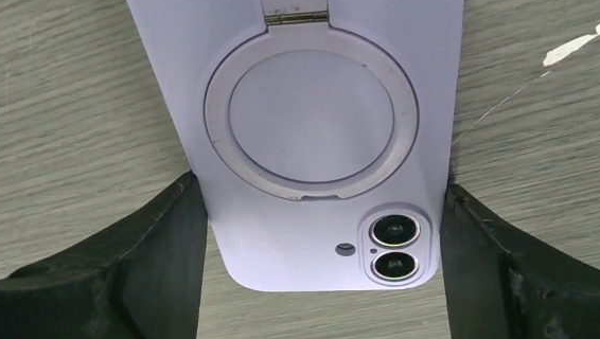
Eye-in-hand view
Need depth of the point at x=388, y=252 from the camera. Around 14.5 cm
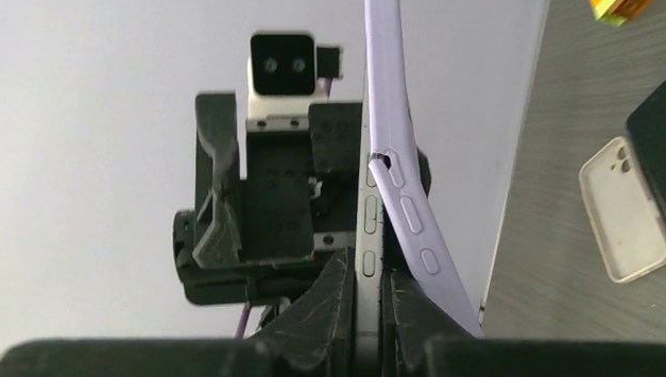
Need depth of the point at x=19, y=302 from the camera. Around 66.7 cm
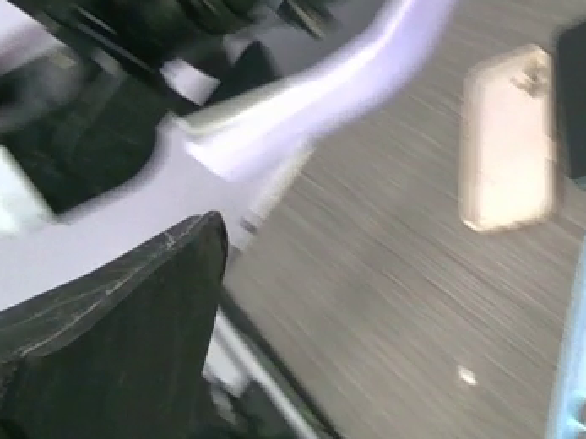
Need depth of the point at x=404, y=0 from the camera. Around 15.2 cm
